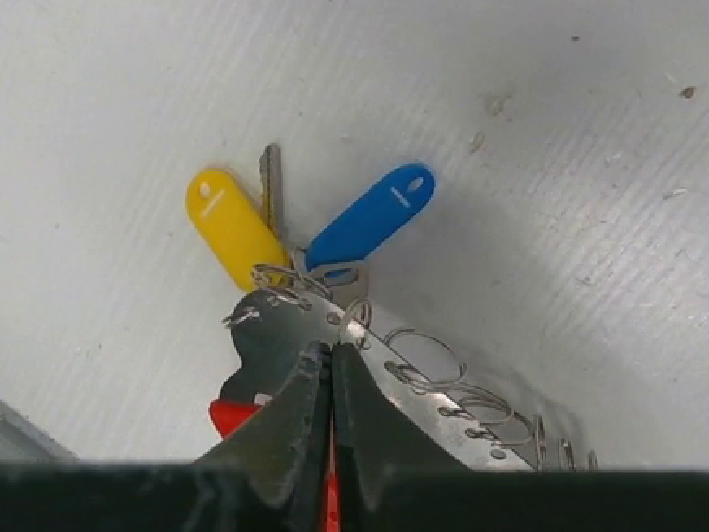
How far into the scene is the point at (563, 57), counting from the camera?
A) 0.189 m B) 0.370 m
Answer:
A
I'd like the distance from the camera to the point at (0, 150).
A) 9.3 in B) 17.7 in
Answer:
A
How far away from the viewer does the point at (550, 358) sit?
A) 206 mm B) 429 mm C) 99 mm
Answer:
A
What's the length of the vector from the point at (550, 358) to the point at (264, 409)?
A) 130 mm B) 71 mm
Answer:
A
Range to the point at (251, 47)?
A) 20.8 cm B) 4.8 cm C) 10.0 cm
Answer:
A
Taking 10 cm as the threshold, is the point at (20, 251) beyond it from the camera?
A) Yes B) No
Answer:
A
